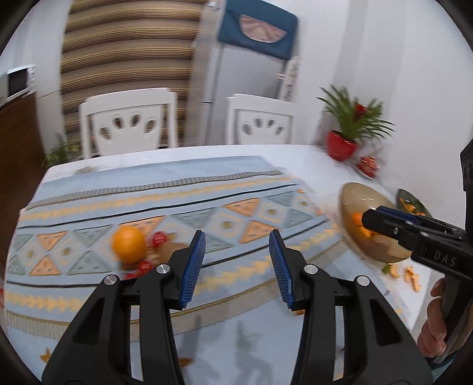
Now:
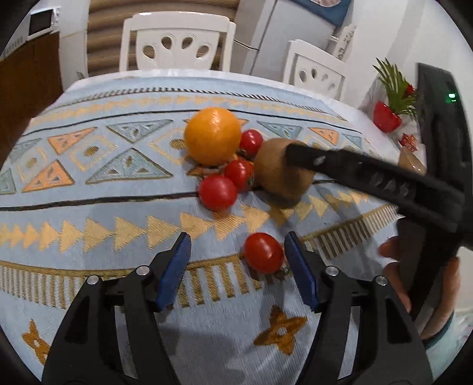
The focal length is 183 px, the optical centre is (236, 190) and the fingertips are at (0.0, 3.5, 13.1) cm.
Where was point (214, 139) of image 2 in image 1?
[126, 251]
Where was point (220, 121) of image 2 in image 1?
[127, 240]
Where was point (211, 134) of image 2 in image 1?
[124, 249]
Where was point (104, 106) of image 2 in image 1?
[68, 211]
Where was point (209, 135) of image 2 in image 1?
[123, 250]
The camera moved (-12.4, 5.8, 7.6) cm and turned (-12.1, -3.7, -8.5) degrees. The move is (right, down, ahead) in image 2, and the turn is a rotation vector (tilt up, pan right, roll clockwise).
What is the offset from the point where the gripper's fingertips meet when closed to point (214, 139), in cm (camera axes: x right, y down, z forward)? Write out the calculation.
Match in image 1: (126, 251)
Lens distortion: too large to triangulate
Estimated depth ≈ 14.6 cm
Right of the camera = (x - centre x) * depth / focal length = (214 - 236) * 14.6 / 183 = -1.8 cm
Down from the camera = (y - centre y) * depth / focal length = (139 - 190) * 14.6 / 183 = -4.1 cm
Offset = (right, down, depth) - fingertips = (-1.8, -4.1, 14.6) - (0.0, 3.5, 13.1) = (-1.8, -7.6, 1.5) cm
Between the fingers? no
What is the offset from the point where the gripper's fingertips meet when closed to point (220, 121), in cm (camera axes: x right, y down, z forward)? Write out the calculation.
Match in image 1: (127, 240)
Lens distortion: too large to triangulate
Estimated depth ≈ 14.8 cm
Right of the camera ≈ -1.3 cm
Down from the camera ≈ -5.8 cm
Offset = (right, down, depth) - fingertips = (-1.3, -5.8, 14.8) - (0.0, 3.5, 13.1) = (-1.3, -9.3, 1.7) cm
Between the fingers? no
